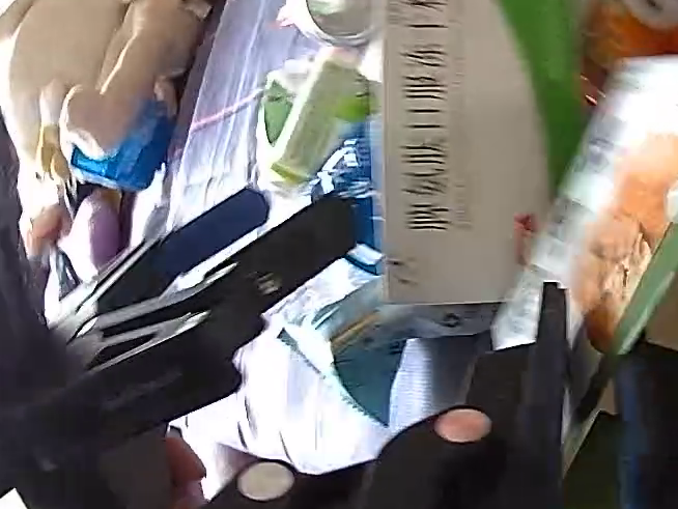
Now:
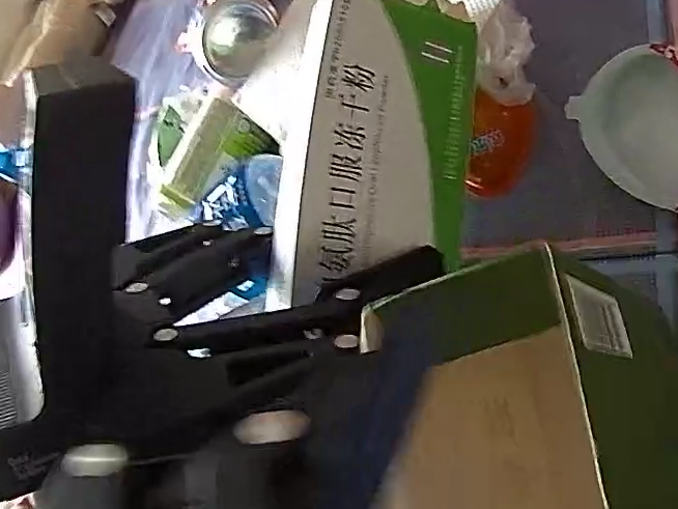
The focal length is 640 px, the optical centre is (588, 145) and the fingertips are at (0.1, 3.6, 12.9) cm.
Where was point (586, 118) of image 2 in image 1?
out of view
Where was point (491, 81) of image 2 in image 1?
[639, 4]
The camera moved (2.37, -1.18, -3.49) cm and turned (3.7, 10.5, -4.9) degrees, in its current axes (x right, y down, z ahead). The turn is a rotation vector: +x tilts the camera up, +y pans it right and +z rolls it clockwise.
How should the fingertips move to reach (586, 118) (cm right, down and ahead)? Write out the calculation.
Same point in image 1: out of view, so can't triangulate
Estimated depth ≈ 25.1 cm
Right of the camera = (x - centre x) × depth / focal length = (586 - 588) × 25.1 / 640 = -0.1 cm
Down from the camera = (y - centre y) × depth / focal length = (118 - 145) × 25.1 / 640 = -1.1 cm
From the fingertips = (right, down, depth) - fingertips = (-0.1, -1.1, 25.1) - (0.1, 3.6, 12.9) = (-0.2, -4.7, 12.2) cm
Between the fingers? no
